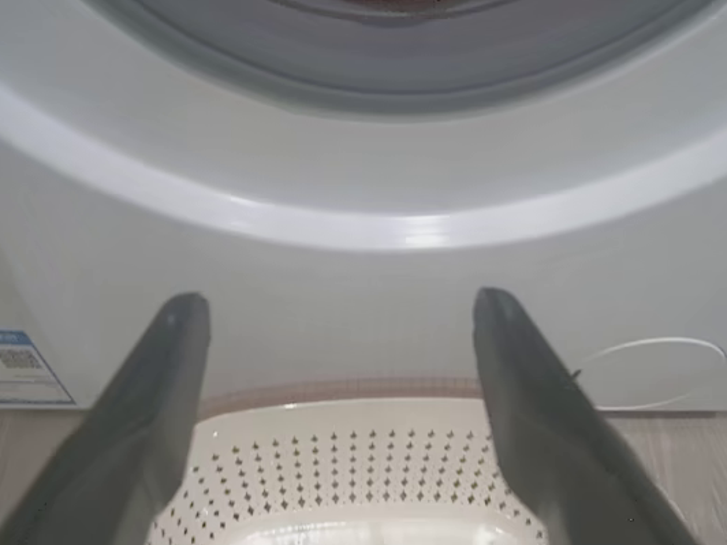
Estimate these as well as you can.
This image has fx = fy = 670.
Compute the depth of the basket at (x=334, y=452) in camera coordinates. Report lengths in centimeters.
47.3 centimeters
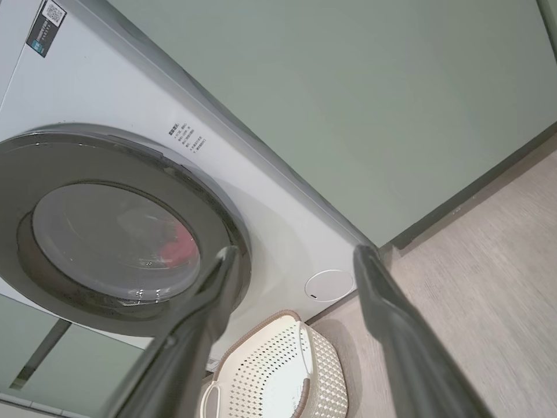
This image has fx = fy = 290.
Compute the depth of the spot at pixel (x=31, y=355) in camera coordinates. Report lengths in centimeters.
80.9 centimeters
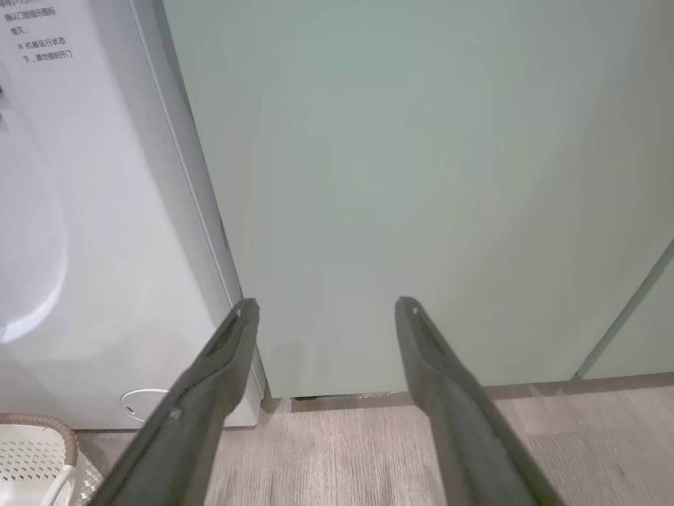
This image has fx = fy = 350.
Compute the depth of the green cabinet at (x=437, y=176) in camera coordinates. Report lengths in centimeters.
28.2 centimeters
